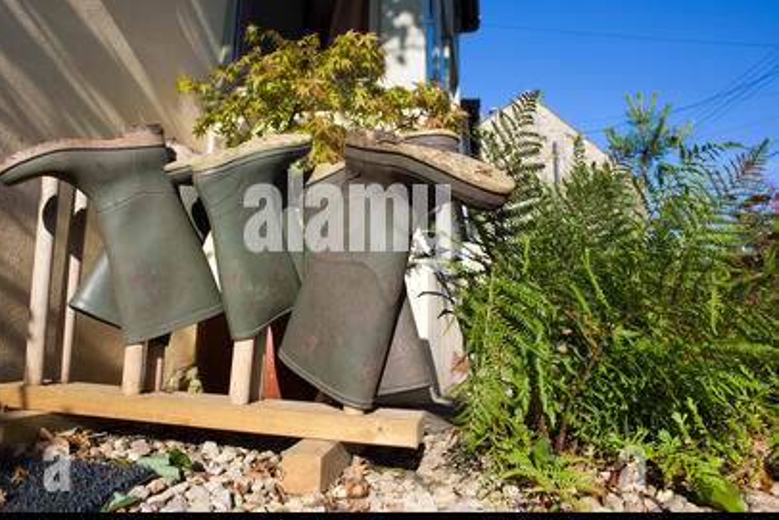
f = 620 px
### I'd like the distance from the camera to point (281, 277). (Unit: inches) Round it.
40

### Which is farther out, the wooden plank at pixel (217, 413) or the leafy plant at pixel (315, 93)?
leafy plant

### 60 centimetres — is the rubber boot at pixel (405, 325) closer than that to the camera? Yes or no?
no

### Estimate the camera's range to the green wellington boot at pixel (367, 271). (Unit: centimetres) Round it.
91

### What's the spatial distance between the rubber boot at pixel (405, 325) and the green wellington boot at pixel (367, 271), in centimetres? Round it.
11

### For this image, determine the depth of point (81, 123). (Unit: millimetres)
1359

